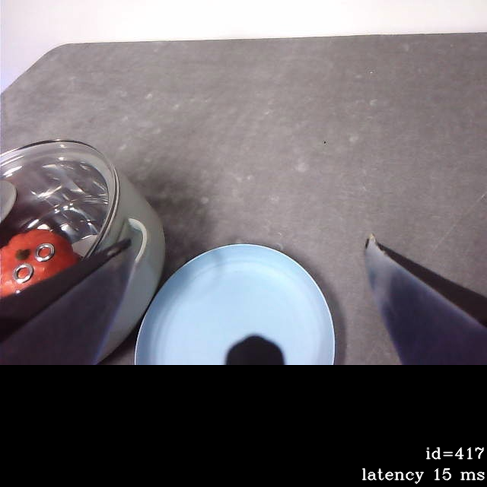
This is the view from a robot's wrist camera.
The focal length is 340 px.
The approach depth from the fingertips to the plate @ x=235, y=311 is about 185 millimeters.
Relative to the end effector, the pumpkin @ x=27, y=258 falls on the left.
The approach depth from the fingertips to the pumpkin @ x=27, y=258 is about 178 millimeters.
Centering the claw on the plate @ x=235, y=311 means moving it 15 millimeters left and 198 millimeters down.
